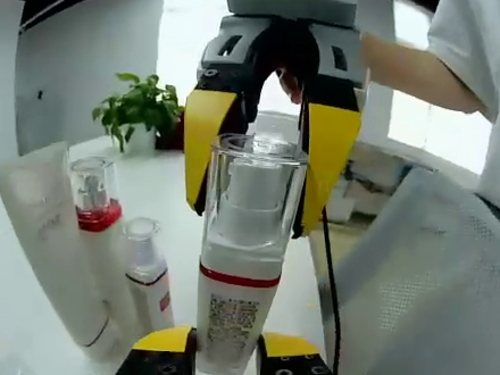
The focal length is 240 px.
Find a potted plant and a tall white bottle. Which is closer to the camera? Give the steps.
Potted plant: pixel (150, 105), depth ~ 80.5 cm
Tall white bottle: pixel (256, 177), depth ~ 6.3 cm
Comparison: 6.3 < 80.5
Closer: tall white bottle
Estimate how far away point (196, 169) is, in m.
0.079
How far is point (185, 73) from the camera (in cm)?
205.3
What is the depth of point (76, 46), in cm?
190.2
